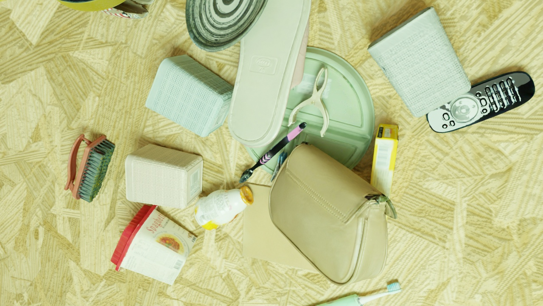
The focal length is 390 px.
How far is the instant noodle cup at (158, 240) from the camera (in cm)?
74.8
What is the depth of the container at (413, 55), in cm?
52.0
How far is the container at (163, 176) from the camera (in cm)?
70.2
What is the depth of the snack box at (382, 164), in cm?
57.9
